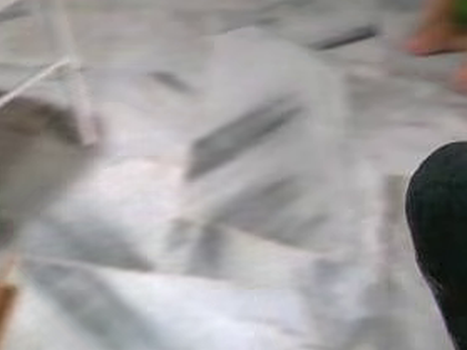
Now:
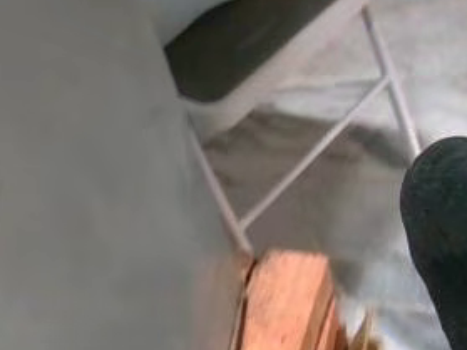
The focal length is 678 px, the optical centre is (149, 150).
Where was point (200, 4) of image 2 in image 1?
out of view
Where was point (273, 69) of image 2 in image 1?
out of view
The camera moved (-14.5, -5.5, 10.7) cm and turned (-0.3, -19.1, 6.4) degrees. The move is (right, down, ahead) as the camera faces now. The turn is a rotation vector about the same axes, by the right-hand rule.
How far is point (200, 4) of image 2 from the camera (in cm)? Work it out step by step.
Match in image 1: out of view, so can't triangulate
Depth by eye ≈ 88.9 cm
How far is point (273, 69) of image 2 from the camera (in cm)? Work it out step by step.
Match in image 1: out of view, so can't triangulate
Depth by eye ≈ 84.9 cm
